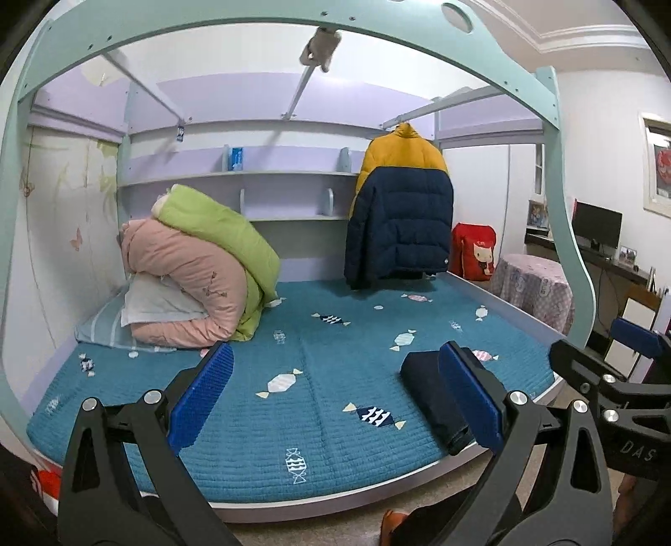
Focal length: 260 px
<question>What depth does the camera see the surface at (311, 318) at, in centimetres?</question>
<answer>Roughly 112.0 cm.</answer>
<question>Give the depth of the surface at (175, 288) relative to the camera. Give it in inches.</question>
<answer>About 31.7 in.</answer>
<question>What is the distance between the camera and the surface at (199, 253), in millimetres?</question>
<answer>801 mm, roughly.</answer>
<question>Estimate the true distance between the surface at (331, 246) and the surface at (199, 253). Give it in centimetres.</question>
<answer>~87.1 cm</answer>
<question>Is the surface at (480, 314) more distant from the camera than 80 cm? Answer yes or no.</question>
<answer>yes</answer>
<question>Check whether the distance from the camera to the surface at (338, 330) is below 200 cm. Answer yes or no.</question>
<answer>yes</answer>
